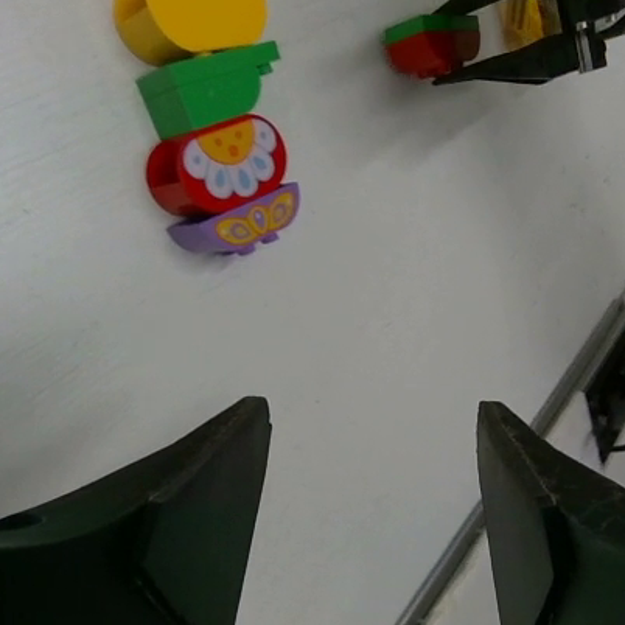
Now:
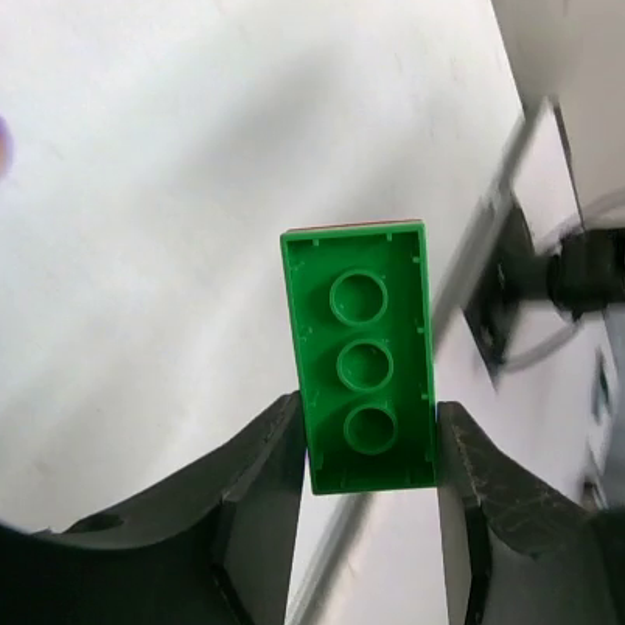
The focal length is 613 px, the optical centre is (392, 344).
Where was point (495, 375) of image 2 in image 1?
[604, 452]
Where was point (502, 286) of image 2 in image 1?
[623, 376]
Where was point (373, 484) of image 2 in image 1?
moved
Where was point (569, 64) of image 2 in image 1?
out of view
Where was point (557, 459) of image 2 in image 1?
out of view
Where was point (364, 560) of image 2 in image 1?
[459, 591]
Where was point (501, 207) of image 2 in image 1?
out of view
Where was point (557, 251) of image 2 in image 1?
out of view
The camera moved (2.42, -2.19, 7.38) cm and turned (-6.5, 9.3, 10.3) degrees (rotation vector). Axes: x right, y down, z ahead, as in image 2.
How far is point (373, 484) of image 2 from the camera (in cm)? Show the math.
Match in image 1: it moved, so can't triangulate
Estimated depth ~ 14.8 cm
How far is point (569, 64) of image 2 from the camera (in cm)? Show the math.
Match in image 1: out of view, so can't triangulate
Estimated depth ~ 79.0 cm
